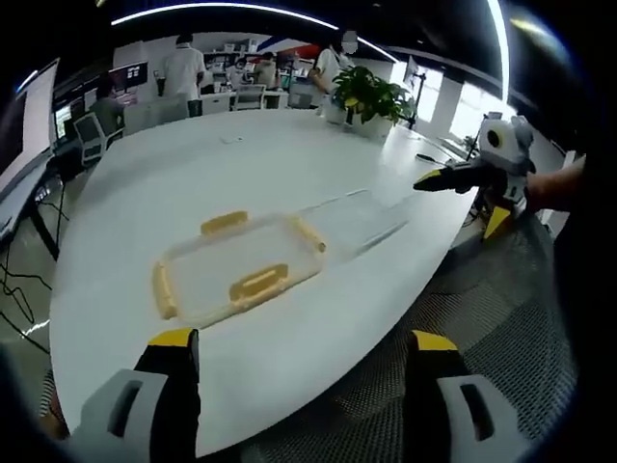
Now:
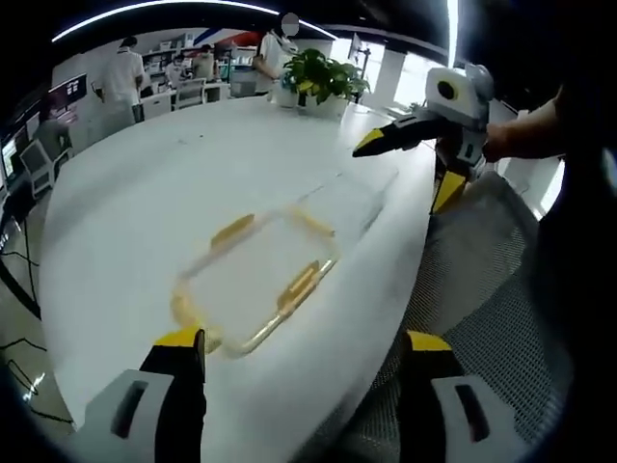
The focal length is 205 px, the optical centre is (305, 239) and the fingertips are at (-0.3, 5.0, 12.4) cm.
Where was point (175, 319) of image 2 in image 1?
[152, 283]
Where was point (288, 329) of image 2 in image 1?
[241, 321]
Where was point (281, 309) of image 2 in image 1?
[233, 300]
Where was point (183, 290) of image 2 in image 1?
[167, 263]
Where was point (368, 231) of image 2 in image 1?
[365, 252]
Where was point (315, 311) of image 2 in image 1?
[272, 313]
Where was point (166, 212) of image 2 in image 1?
[182, 199]
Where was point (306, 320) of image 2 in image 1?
[258, 319]
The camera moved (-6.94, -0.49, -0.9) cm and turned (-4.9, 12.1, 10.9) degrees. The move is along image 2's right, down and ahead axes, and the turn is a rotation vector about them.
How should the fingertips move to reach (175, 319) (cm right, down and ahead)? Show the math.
Same point in image 1: (152, 283)
Lens distortion: too large to triangulate
Estimated depth ≈ 15.7 cm
Right of the camera ≈ -12.5 cm
Down from the camera ≈ 7.7 cm
Offset = (right, down, depth) − fingertips = (-12.5, 7.7, 15.7) − (-0.3, 5.0, 12.4) = (-12.2, 2.7, 3.3) cm
If I closed now, would that point be between the fingertips? no
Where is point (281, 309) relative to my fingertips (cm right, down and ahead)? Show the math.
Same point in image 1: (233, 300)
Lens distortion: small
Corrected for the turn = (233, 300) rotated by (4.9, -12.1, -10.9) degrees = (195, 304)
Shift in x = 195 − 281 = -86 px
Pixels from centre = 195 − 305 = -110 px
Depth = (focal length × move right − pixels from centre × move ahead) ÷ shift = (205 × (-6.94) − (-110) × (-0.9)) ÷ (-86) = (-1422.7 − 99) ÷ (-86) = -1521.7 ÷ (-86) = 17.7 cm
Right of the camera ≈ -2.2 cm
Down from the camera ≈ 6.3 cm
Offset = (right, down, depth) − fingertips = (-2.2, 6.3, 17.7) − (-0.3, 5.0, 12.4) = (-1.9, 1.3, 5.3) cm
If I closed now, would that point be between the fingertips? no
